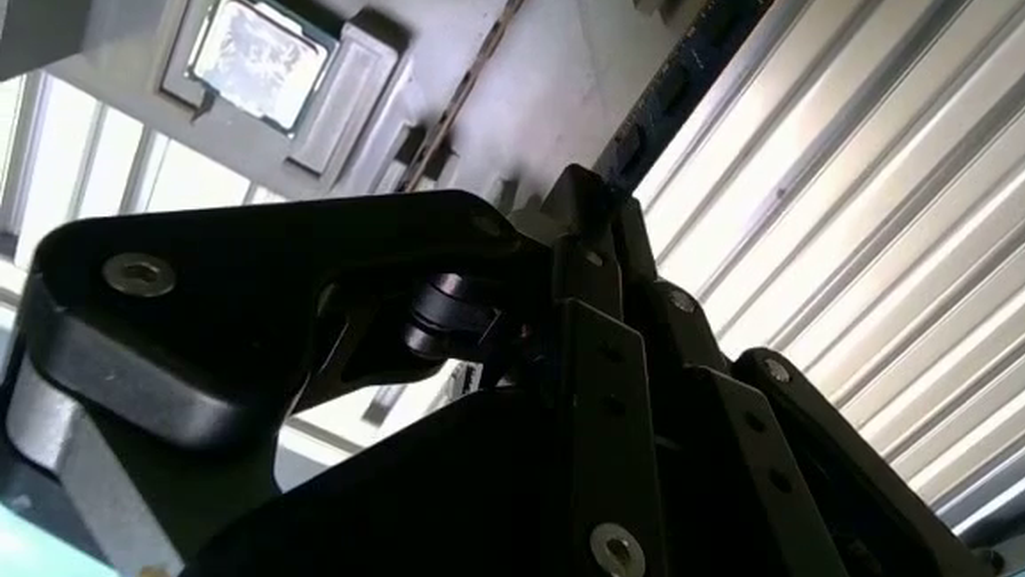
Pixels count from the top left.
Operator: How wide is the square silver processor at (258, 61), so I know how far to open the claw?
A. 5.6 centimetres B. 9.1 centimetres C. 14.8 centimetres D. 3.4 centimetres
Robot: D
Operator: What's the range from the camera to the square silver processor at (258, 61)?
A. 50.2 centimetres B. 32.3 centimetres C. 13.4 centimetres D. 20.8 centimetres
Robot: D
